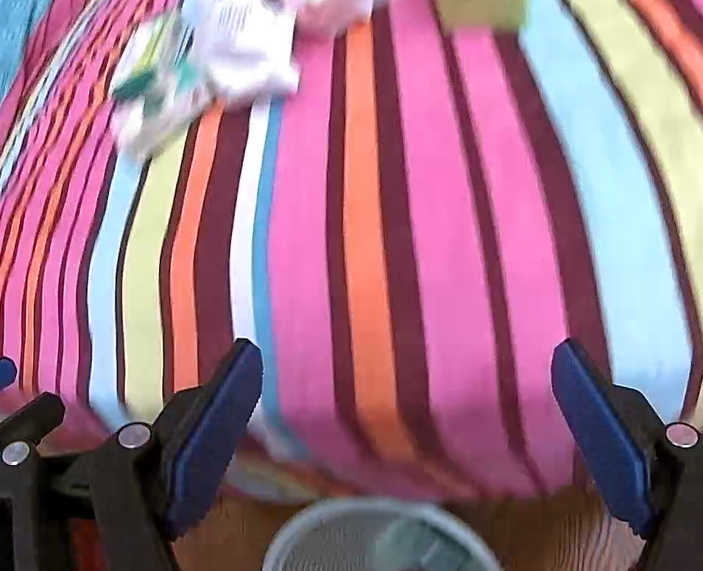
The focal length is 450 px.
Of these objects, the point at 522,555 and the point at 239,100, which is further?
the point at 522,555

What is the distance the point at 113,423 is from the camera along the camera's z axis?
0.238m

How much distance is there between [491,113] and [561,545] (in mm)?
580

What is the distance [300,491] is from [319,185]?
0.805 ft

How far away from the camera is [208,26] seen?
21.3 cm

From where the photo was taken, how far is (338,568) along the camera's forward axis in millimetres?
506

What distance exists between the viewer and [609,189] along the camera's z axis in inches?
6.05

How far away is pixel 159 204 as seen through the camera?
24.9 centimetres

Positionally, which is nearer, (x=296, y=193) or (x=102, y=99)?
(x=296, y=193)

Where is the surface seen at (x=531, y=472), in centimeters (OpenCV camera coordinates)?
(8.2, 9.2, 19.2)

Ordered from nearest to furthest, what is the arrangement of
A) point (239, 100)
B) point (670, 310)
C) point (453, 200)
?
point (670, 310)
point (453, 200)
point (239, 100)

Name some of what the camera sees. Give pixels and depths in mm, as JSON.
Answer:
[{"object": "wooden floor", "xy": [548, 538], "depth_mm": 508}]

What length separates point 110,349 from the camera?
23.4cm

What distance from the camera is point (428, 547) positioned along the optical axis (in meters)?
0.469

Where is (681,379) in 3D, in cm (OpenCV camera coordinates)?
(12.0, 4.0, 13.3)

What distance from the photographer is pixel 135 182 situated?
26.9 cm

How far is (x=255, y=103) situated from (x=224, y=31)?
0.052m

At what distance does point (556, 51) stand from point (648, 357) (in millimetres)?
153
